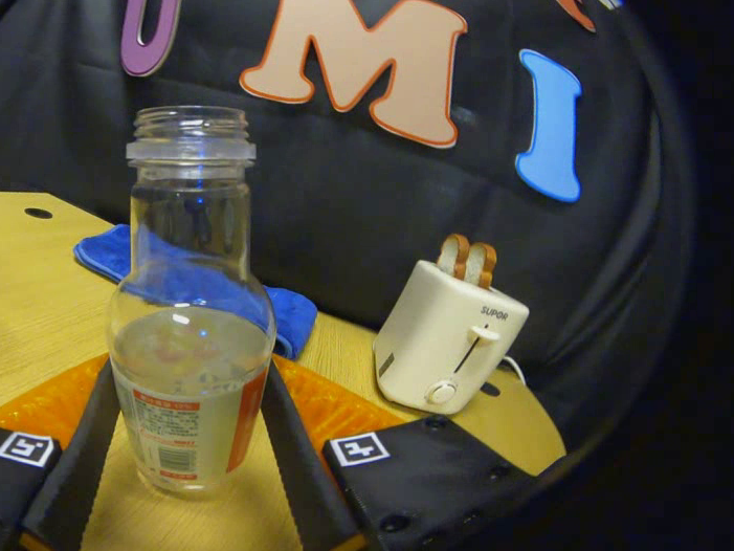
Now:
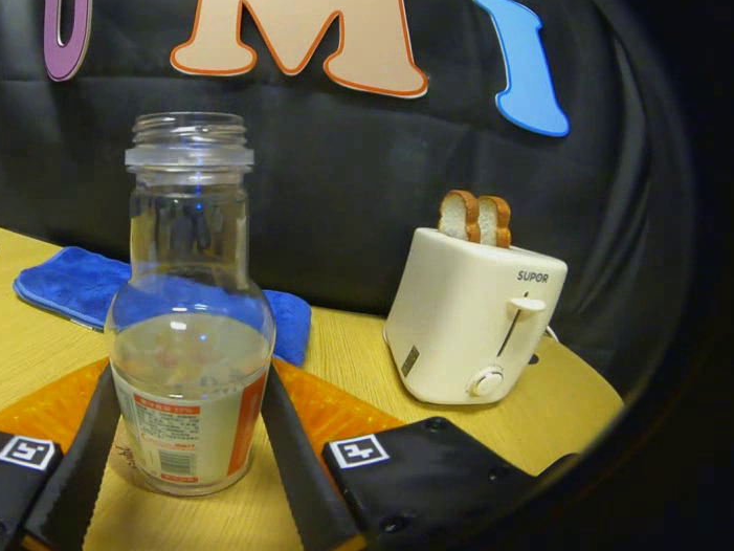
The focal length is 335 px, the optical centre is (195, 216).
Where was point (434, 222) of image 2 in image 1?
[434, 258]
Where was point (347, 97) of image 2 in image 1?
[385, 139]
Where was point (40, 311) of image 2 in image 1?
[96, 275]
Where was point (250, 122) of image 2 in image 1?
[300, 146]
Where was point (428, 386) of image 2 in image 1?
[396, 388]
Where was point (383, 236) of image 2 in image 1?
[394, 264]
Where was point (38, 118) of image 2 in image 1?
[107, 105]
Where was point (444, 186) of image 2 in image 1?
[450, 229]
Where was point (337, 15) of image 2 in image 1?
[391, 62]
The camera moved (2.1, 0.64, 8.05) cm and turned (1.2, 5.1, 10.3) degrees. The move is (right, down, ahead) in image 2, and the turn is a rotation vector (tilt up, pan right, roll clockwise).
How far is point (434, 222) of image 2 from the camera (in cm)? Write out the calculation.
Same point in image 1: (434, 258)
Lens distortion: too large to triangulate
Depth ≈ 36.6 cm
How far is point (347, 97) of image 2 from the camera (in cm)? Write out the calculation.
Same point in image 1: (385, 139)
Lens distortion: too large to triangulate
Depth ≈ 38.5 cm
